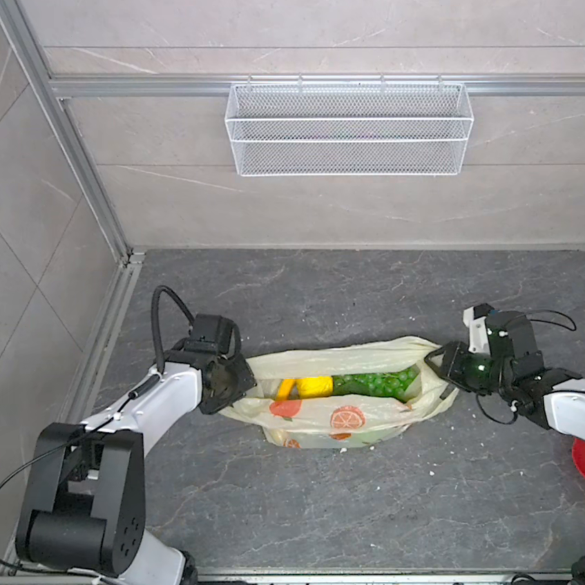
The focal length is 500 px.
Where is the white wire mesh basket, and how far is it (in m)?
(385, 135), 0.902 m
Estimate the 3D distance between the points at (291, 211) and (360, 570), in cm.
75.4
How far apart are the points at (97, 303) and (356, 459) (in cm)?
71.7
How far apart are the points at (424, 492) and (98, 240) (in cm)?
91.8
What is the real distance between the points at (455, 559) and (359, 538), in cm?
15.5
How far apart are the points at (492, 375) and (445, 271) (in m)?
0.468
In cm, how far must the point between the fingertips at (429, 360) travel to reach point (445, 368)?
10.5
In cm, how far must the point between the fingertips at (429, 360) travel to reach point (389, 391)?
10.6
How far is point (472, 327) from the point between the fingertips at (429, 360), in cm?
10.7
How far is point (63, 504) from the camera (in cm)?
46.5
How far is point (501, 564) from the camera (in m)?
0.794
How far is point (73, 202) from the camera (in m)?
1.066
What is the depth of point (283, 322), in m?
1.093
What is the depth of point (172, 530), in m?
0.826
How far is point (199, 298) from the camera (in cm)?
114.4
